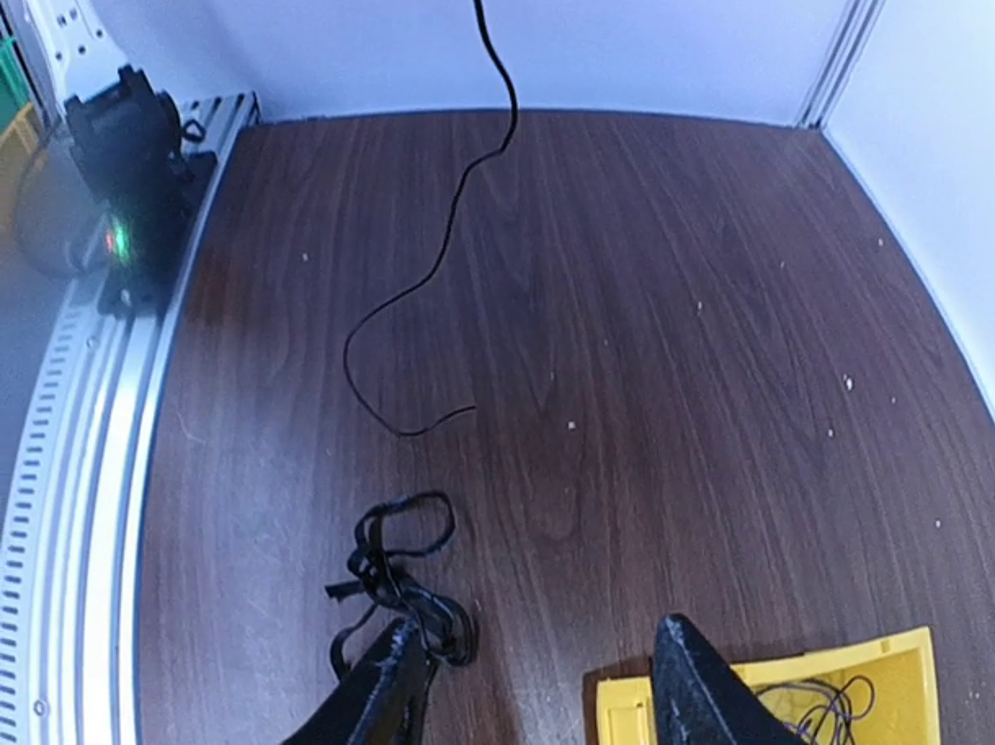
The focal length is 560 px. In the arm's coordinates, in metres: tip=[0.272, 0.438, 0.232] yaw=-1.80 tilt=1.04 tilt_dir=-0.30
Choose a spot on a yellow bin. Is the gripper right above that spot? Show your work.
Yellow bin: at (894, 662)
Spot straight below the gripper: (491, 678)
Error right in the picture ≈ 0.217 m
Error up in the picture ≈ -0.019 m (as if seen from straight overhead; perspective puts the point's pixel above the landing spot)
Picture right, in the arm's axes = (cos(yaw), sin(yaw)) = (cos(-1.80), sin(-1.80)) = (-0.227, -0.974)
Picture up, in the arm's axes = (-sin(yaw), cos(yaw)) = (0.974, -0.227)
Move = error right × picture right + error up × picture up = 0.217 × (-0.227, -0.974) + (-0.019) × (0.974, -0.227) = (-0.068, -0.207) m
New position = tip + move = (0.272, 0.438) + (-0.068, -0.207) = (0.204, 0.231) m
Length of the move = √((-0.068)² + (-0.207)²) = 0.218 m
Lined up (within 0.02 m)? 0.218 ≥ 0.02, so no
